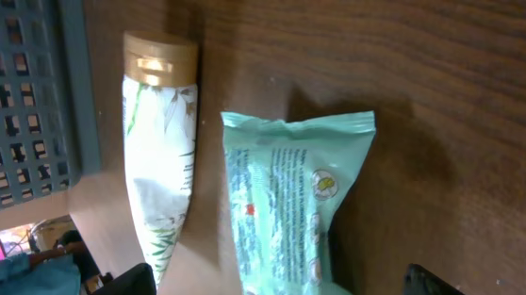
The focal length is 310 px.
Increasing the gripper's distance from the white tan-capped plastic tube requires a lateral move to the right.
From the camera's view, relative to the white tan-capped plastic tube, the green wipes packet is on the right.
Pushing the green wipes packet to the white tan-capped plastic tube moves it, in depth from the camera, farther
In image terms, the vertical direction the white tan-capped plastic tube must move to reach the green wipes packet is down.
